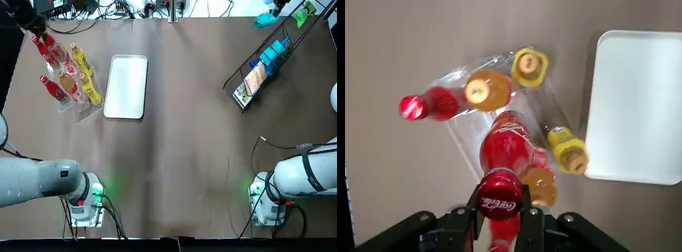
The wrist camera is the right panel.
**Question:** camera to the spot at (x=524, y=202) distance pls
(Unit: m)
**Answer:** Around 0.121m.

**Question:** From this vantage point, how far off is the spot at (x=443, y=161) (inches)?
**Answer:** 23.3in from the camera.

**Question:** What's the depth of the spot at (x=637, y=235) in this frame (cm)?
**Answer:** Its depth is about 58.2cm.

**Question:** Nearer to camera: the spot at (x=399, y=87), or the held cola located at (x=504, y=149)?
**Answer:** The held cola located at (x=504, y=149) is closer.

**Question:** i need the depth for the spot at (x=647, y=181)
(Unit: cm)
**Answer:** Maybe 55.1cm.

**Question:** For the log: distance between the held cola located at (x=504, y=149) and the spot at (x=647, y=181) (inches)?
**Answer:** They're about 21.3in apart.

